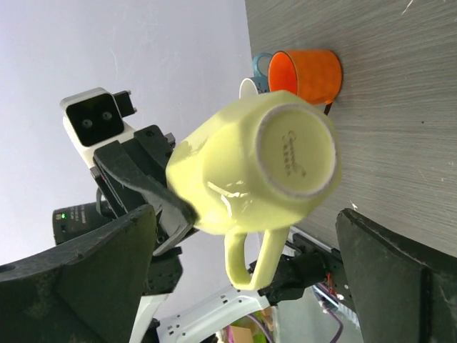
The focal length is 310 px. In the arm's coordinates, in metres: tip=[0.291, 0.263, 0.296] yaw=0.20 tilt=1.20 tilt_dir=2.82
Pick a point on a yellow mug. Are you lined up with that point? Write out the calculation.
Yellow mug: pixel (254, 169)
Where the gripper would land if lowered straight down: (245, 212)
Gap right in the picture ≈ 0.007 m
Gap up in the picture ≈ 0.024 m
Picture right, in the arm's axes = (cos(yaw), sin(yaw)) = (cos(0.20), sin(0.20)) = (0.980, 0.199)
Picture up, in the arm's axes = (-sin(yaw), cos(yaw)) = (-0.199, 0.980)
Move = gap right × picture right + gap up × picture up = 0.007 × (0.980, 0.199) + 0.024 × (-0.199, 0.980) = (0.002, 0.025) m
New position = tip + move = (0.291, 0.263) + (0.002, 0.025) = (0.293, 0.288) m
Distance to move = √(0.002² + 0.025²) = 0.025 m
Lined up (within 0.02 m)? 0.025 ≥ 0.02, so no
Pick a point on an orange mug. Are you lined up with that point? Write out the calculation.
Orange mug: pixel (305, 71)
Where the gripper would land if lowered straight down: (245, 212)
Gap right in the picture ≈ -0.265 m (measured parallel to the ground, though from here the point appears right of the landing spot)
Gap up in the picture ≈ 0.042 m
Picture right, in the arm's axes = (cos(yaw), sin(yaw)) = (cos(0.20), sin(0.20)) = (0.980, 0.199)
Picture up, in the arm's axes = (-sin(yaw), cos(yaw)) = (-0.199, 0.980)
Move = gap right × picture right + gap up × picture up = -0.265 × (0.980, 0.199) + 0.042 × (-0.199, 0.980) = (-0.268, -0.012) m
New position = tip + move = (0.291, 0.263) + (-0.268, -0.012) = (0.023, 0.251) m
Distance to move = √((-0.268)² + (-0.012)²) = 0.268 m
Lined up (within 0.02 m)? 0.268 ≥ 0.02, so no
